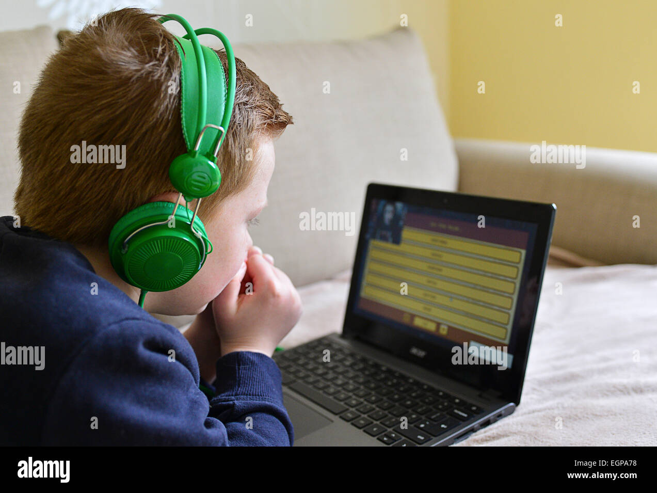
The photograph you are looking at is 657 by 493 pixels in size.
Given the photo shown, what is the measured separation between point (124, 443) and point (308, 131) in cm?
88

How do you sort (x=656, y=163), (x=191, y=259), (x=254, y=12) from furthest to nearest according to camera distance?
(x=254, y=12) → (x=656, y=163) → (x=191, y=259)

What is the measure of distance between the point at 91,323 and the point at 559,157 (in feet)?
4.20

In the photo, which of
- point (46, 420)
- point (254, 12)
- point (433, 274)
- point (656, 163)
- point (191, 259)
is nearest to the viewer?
point (46, 420)

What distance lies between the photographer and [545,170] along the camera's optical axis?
1.47 metres

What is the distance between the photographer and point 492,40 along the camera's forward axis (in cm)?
208

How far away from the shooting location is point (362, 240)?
3.42ft

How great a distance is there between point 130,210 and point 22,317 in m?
0.13

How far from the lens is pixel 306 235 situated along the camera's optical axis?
1.28 metres

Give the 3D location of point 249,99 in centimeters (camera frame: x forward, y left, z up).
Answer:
(63, 8, 15)

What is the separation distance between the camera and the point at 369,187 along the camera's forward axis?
1.04 metres

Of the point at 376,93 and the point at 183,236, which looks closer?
the point at 183,236

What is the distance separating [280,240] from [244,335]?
48 cm

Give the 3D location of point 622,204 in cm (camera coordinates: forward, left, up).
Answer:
(134, -65, 9)

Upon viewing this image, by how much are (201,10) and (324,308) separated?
2.74 ft

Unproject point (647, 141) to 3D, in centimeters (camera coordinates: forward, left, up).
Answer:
(173, -91, 30)

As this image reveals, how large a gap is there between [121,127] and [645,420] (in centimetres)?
69

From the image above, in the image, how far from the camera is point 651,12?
64.4 inches

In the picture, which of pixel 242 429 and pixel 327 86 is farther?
pixel 327 86

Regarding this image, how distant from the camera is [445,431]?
0.73 metres

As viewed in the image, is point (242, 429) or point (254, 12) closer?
point (242, 429)

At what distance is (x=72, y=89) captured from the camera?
1.81 feet

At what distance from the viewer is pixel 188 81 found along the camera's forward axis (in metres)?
0.54
